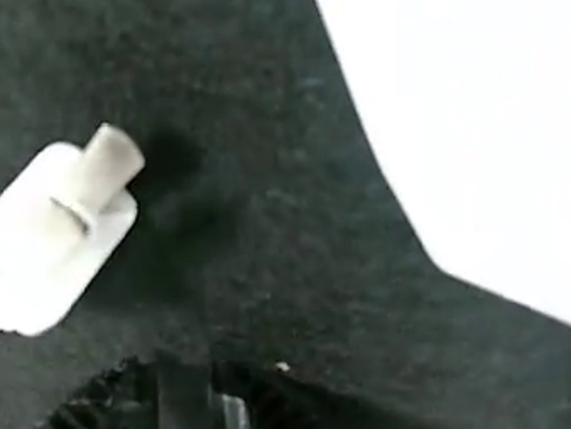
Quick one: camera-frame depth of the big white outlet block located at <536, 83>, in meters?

0.074 meters

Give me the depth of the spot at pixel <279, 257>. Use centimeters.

9.9 centimeters

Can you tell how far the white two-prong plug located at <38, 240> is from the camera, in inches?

3.6 inches

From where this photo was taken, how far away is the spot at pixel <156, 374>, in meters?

0.120 meters

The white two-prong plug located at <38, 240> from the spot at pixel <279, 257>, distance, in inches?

1.2 inches

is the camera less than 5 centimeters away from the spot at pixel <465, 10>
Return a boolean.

false

